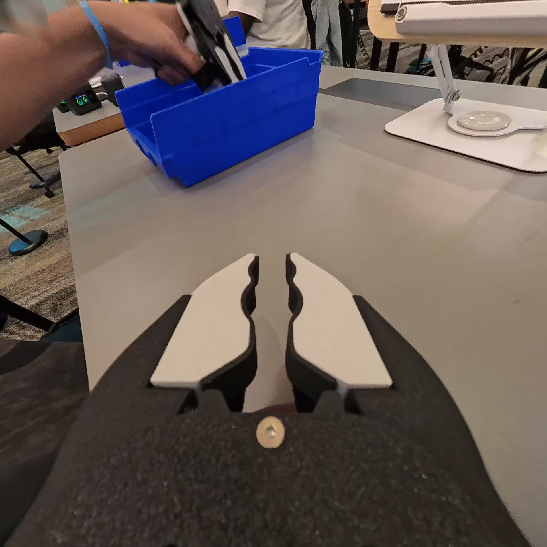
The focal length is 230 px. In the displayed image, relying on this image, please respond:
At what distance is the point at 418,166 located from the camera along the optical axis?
305 mm

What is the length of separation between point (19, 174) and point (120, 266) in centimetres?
366.1

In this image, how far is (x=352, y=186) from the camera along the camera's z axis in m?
0.298

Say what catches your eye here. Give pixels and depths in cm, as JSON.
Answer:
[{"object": "bin", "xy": [230, 130], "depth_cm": 33.7}, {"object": "blue wristband", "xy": [99, 32], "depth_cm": 29.0}, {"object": "grey tabletop", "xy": [385, 236], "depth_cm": 23.7}, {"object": "white stand", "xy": [461, 133], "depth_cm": 32.7}]

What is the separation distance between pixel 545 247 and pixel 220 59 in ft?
1.421

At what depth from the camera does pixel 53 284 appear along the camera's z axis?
1348 mm

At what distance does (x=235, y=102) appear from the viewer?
317mm

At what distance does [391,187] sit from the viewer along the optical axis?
0.285m

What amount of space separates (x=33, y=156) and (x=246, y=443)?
4312mm

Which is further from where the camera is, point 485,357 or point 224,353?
point 485,357

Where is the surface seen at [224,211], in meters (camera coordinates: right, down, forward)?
(-0.065, -0.082, 0.306)

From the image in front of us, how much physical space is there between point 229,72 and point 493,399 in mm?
465

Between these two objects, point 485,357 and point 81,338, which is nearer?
point 485,357

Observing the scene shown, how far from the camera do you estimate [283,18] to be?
102.1cm

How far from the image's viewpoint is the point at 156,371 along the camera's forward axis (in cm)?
6.5

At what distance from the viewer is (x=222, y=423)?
0.051 m

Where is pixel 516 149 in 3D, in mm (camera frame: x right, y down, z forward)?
(305, -155, 289)

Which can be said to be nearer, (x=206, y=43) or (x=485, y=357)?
(x=485, y=357)
